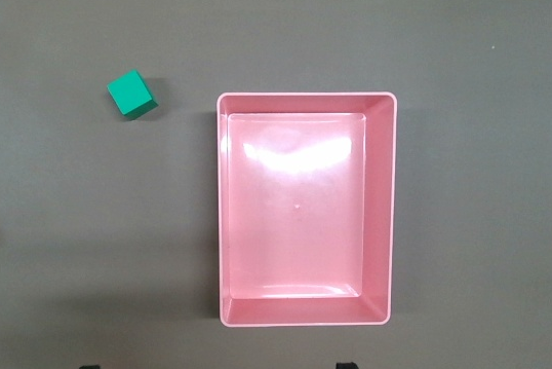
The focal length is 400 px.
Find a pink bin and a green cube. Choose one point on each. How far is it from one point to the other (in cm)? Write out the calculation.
Pink bin: at (306, 158), depth ≈ 63.1 cm
Green cube: at (130, 91), depth ≈ 57.3 cm
Difference across the image ≈ 27.7 cm
Depth difference = 63.1 - 57.3 = 5.8 cm
Distance = √(difference across the image² + depth difference²) = √(27.7² + 5.8²) = 28.3 cm
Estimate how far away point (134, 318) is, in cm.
66.2
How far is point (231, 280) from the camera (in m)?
0.655
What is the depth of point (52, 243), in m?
0.647
